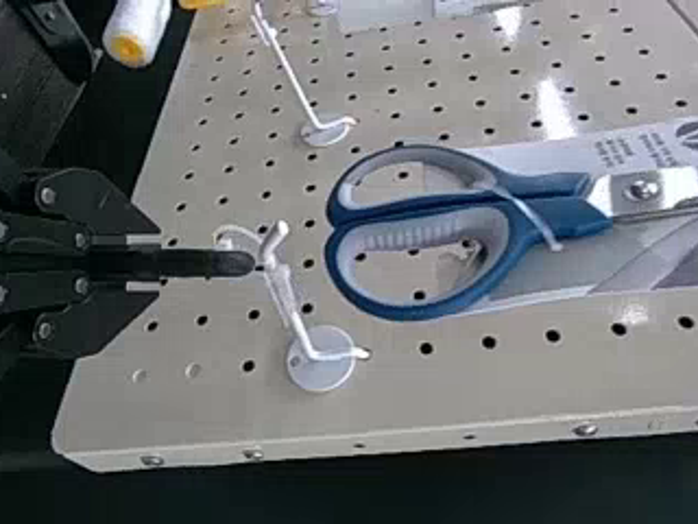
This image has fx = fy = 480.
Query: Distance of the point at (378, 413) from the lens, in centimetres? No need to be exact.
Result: approx. 21 cm
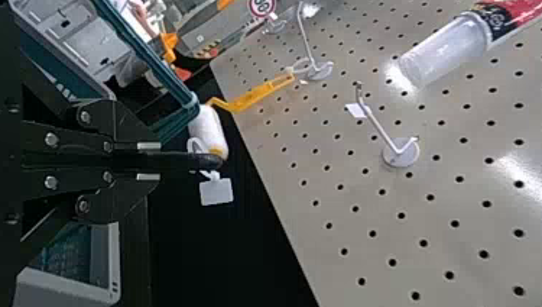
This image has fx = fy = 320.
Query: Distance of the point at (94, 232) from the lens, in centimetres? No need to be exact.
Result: approx. 27 cm
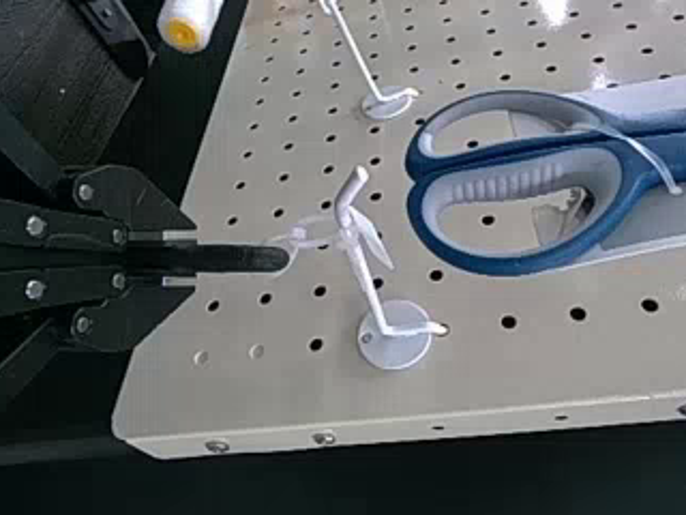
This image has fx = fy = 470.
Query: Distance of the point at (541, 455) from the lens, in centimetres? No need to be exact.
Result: approx. 19 cm
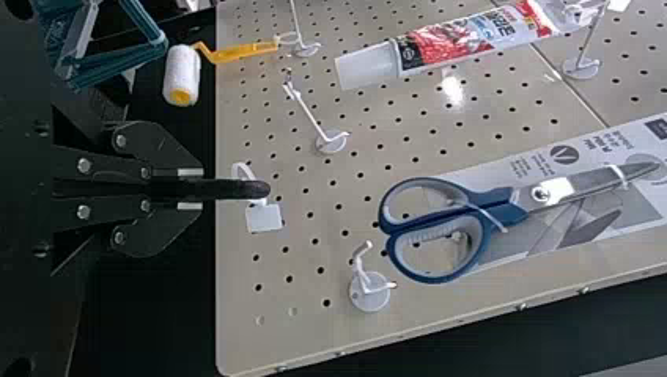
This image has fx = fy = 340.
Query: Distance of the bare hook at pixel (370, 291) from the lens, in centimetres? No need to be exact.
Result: approx. 28 cm
